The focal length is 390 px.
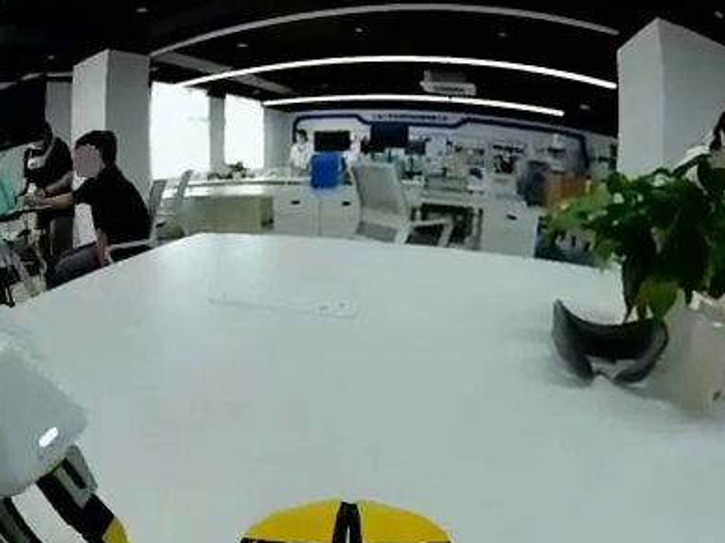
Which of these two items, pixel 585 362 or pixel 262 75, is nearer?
pixel 585 362

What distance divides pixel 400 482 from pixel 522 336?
35.9cm

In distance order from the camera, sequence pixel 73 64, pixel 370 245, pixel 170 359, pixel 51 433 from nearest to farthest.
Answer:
pixel 51 433
pixel 170 359
pixel 370 245
pixel 73 64

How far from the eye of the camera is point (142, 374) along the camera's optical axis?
424 mm

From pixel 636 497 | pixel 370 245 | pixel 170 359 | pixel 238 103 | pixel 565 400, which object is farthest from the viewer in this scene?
pixel 238 103

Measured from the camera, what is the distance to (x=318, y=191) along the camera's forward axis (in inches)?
115.76

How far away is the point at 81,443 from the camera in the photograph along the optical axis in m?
0.29

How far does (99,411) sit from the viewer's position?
1.121ft

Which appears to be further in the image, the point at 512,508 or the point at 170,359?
the point at 170,359

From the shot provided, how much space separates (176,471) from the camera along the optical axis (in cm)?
27.9

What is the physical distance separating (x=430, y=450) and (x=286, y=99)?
17.278ft

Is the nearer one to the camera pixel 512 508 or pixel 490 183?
pixel 512 508

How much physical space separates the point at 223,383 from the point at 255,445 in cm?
11.9

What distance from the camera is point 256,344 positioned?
1.714ft

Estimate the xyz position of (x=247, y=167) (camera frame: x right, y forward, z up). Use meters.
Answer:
(-1.457, 4.809, 1.371)

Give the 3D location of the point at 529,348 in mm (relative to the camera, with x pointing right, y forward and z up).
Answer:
(246, 533, -107)

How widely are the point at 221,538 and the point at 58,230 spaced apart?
8.179ft

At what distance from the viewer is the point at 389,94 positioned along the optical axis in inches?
193.11

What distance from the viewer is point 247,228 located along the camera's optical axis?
3.76m

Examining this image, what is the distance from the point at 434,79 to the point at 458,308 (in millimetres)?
4950

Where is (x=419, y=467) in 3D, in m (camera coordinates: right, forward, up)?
(0.051, 0.307, -0.168)

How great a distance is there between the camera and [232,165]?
15.269ft

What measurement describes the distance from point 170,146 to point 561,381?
4.92 m
